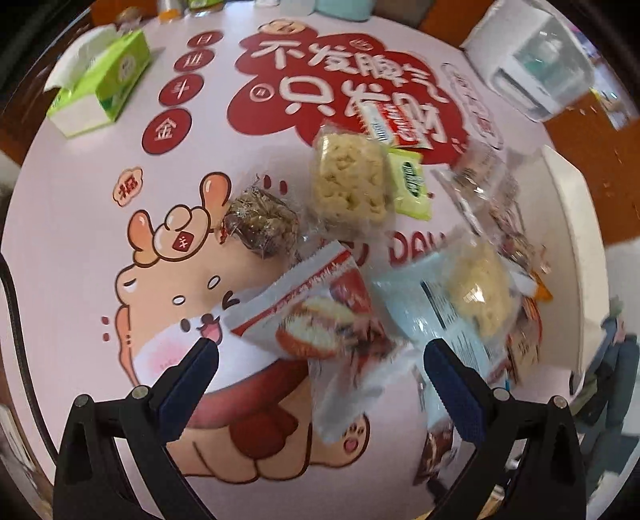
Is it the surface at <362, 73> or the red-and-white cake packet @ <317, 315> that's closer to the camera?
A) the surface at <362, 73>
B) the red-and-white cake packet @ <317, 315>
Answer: B
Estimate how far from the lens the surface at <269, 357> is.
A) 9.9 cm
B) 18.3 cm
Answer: B
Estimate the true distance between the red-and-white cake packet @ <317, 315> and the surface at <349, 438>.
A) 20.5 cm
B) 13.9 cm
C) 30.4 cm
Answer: B
